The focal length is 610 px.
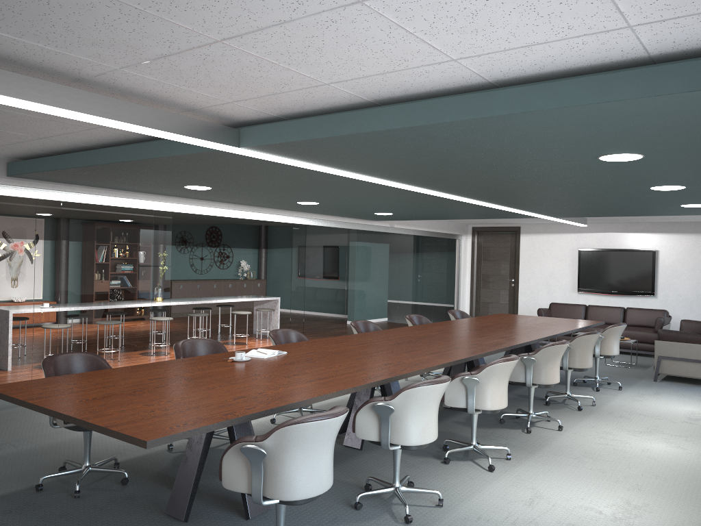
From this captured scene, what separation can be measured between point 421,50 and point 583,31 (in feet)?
1.87

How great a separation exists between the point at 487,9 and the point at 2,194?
487 cm

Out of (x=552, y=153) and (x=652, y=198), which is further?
(x=652, y=198)

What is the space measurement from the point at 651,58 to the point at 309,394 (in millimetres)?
2128

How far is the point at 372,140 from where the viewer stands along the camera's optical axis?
3197mm

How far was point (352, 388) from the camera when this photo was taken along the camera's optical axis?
10.8ft

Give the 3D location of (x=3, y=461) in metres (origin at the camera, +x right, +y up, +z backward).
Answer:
(-2.29, -1.31, -4.01)

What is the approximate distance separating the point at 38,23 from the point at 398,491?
283 cm

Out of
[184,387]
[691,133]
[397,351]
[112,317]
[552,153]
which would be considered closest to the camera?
[691,133]

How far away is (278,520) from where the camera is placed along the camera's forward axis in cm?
270

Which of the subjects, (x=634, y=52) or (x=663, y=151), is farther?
(x=663, y=151)

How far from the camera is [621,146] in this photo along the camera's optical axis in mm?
3175

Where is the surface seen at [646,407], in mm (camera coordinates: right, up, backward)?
(2974, -1448, -6099)

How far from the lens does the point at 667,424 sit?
17.8 ft

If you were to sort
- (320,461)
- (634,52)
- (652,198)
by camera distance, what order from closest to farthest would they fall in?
(634,52)
(320,461)
(652,198)

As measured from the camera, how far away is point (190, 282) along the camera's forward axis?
1379cm

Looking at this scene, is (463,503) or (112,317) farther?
(112,317)

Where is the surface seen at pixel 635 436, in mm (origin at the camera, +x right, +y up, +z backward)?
(2362, -1437, -5028)

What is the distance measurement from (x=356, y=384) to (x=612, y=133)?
1836 millimetres

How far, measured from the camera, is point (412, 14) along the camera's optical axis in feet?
6.38

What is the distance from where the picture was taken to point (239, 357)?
4.02m

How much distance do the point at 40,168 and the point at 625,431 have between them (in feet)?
17.5

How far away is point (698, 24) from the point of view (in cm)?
196
